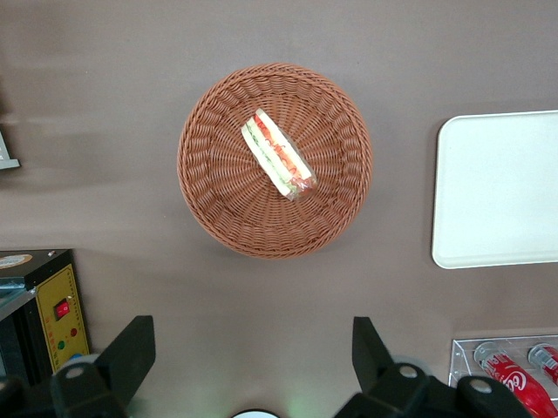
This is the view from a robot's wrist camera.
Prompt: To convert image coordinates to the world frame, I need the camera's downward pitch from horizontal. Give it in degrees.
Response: around 76°

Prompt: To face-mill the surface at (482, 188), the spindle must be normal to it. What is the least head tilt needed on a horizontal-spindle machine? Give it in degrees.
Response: around 90°

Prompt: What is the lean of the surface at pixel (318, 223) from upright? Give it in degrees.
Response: around 38°

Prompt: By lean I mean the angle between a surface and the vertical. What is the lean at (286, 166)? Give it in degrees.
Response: around 50°

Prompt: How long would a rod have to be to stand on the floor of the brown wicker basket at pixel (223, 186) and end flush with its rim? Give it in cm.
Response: around 4.7 cm

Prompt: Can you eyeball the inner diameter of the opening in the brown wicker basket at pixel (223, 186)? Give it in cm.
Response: around 27.4 cm

